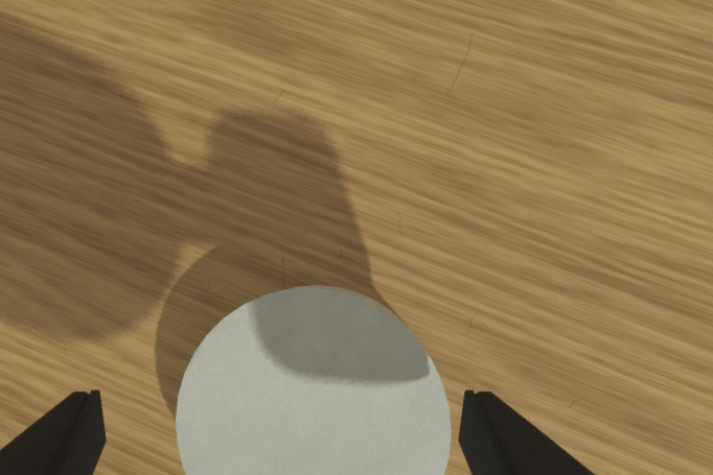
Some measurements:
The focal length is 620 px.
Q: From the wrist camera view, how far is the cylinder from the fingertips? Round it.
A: 2 cm
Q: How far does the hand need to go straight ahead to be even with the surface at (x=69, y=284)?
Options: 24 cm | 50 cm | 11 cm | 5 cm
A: 5 cm
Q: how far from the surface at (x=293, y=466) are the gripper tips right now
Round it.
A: 3 cm
